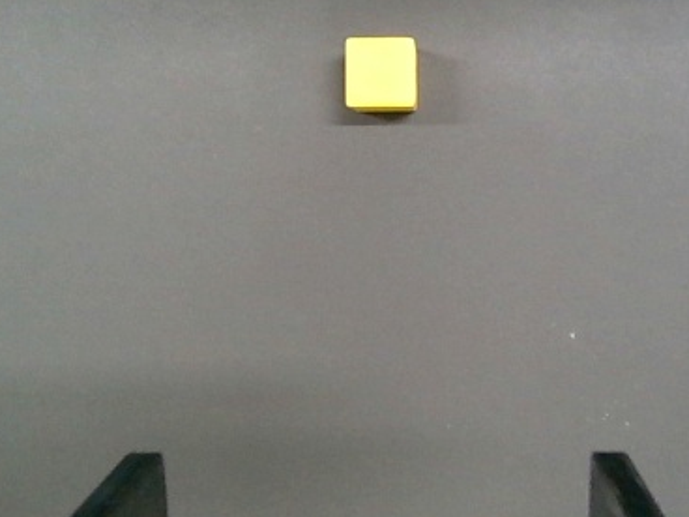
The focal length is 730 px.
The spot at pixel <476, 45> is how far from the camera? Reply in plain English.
55.1 centimetres from the camera.
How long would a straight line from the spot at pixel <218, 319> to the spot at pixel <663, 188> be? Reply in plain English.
About 37.3 centimetres, straight-line.
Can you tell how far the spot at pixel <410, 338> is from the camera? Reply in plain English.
It's roughly 58.9 centimetres from the lens.
